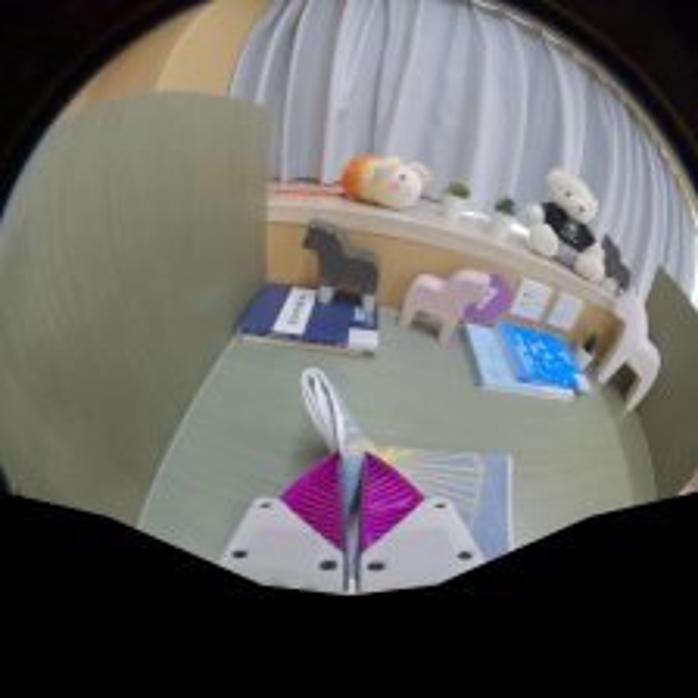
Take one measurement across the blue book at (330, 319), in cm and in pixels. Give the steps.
True span ≈ 22.2 cm
Endpoints: (252, 311), (376, 325)
Span in pixels = √((376 − 252)² + (325 − 311)²) = 125 px
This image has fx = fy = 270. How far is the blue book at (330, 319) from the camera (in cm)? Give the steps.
Depth = focal length × true span / span in pixels = 270 × 22.2 / 125 = 48.0 cm
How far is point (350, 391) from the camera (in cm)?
39.6
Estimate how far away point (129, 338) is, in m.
0.198
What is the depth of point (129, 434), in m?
0.201
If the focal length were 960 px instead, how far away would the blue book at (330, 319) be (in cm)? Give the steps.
Depth = focal length × true span / span in pixels = 960 × 22.2 / 125 = 170.5 cm
